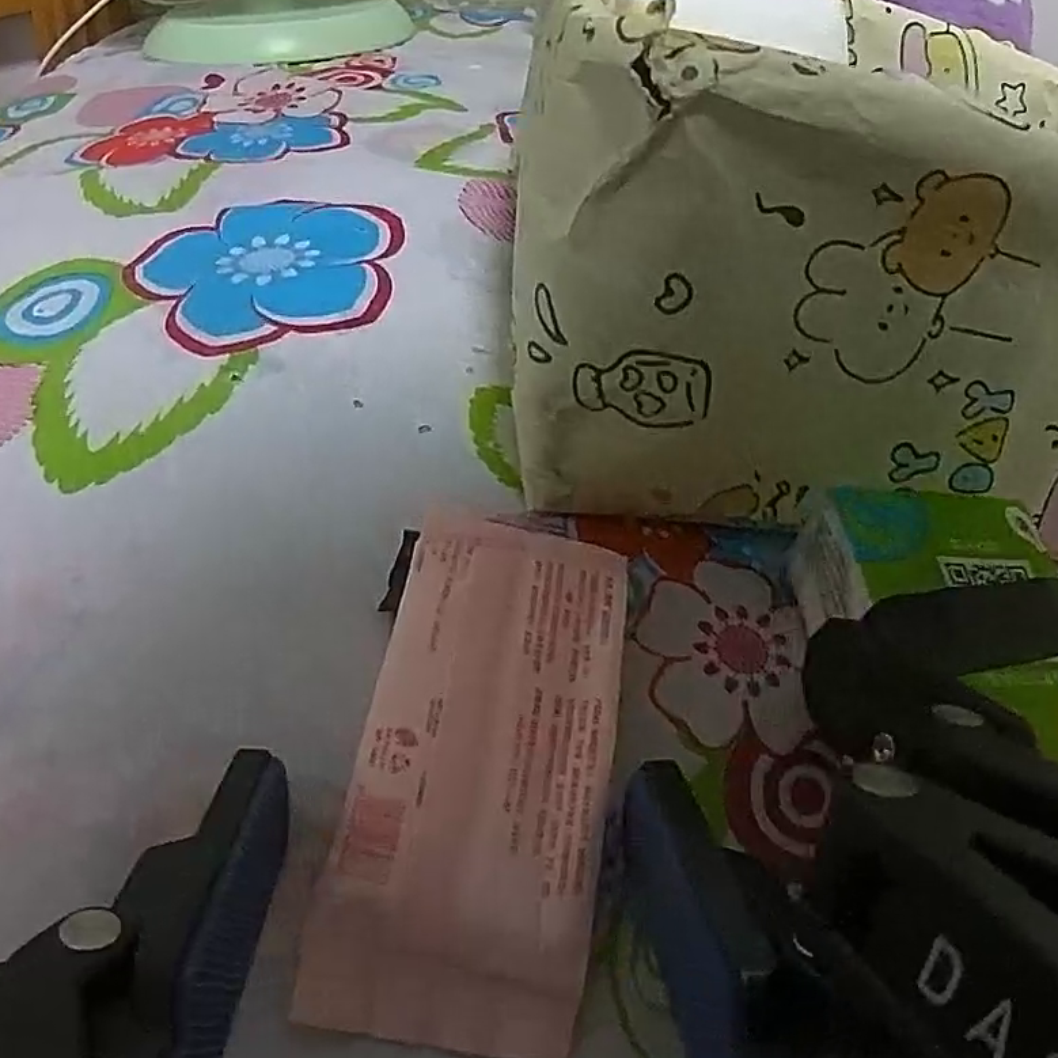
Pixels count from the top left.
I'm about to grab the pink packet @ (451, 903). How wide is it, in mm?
39 mm
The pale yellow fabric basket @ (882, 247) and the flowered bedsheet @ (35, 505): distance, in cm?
17.0 cm
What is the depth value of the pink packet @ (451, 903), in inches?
4.5 in
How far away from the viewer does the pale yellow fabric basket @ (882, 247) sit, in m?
0.111 m
